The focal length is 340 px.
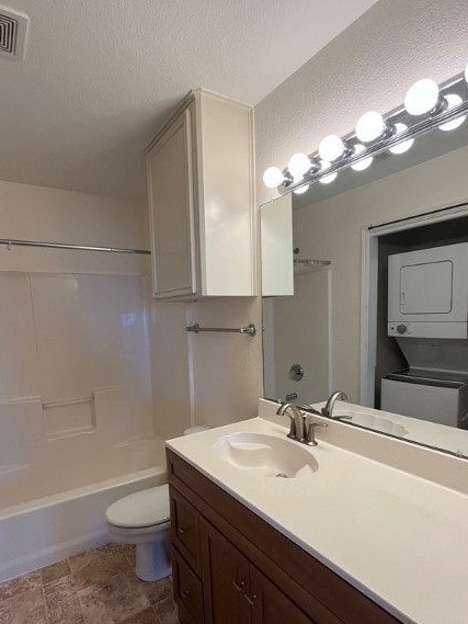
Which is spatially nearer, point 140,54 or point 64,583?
point 140,54

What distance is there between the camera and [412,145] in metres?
1.17

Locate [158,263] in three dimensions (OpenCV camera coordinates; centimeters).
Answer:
(-43, -25, 192)

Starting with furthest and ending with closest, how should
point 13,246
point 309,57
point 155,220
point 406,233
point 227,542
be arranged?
point 13,246 → point 155,220 → point 309,57 → point 406,233 → point 227,542

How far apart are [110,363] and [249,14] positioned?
2.30m

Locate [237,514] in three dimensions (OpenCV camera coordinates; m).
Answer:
(0.01, 0.62, 0.96)

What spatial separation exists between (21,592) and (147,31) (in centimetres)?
254

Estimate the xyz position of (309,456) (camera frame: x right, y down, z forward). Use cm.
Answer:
(28, 55, 123)

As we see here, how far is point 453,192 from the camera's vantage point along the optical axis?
1.08 meters

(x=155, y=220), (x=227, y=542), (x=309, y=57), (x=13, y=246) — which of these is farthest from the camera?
(x=13, y=246)

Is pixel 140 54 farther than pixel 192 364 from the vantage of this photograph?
No

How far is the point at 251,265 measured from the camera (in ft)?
5.57

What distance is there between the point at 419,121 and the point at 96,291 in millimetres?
2287

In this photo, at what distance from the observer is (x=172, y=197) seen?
175 cm

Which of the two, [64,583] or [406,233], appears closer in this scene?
[406,233]

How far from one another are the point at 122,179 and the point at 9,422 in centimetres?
187

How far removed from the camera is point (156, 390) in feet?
9.28

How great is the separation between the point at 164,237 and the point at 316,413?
1.16 m

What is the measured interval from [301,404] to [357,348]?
1.20ft

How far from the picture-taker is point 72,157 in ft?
6.70

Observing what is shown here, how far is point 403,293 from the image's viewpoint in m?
1.17

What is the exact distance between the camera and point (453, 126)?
42.1 inches

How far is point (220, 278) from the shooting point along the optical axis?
1.59 metres
